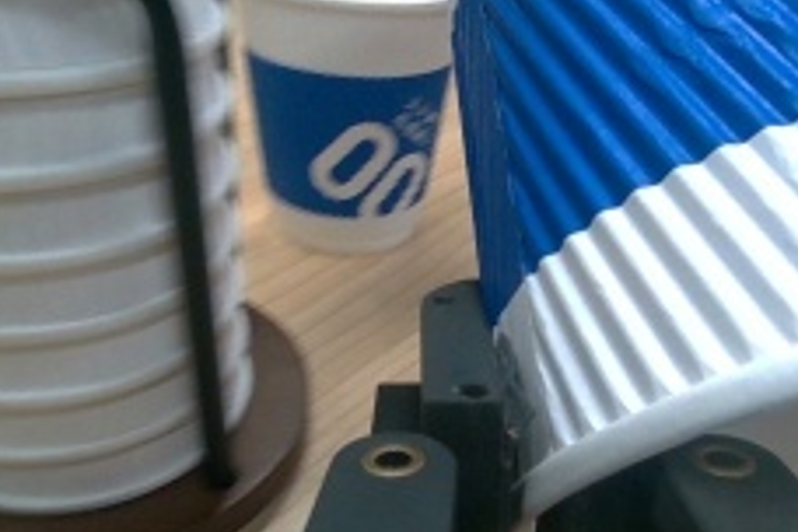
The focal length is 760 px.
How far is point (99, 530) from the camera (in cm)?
16.2
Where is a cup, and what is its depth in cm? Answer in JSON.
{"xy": [337, 5], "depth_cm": 22.2}
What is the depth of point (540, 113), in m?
0.098
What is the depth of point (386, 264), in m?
0.280
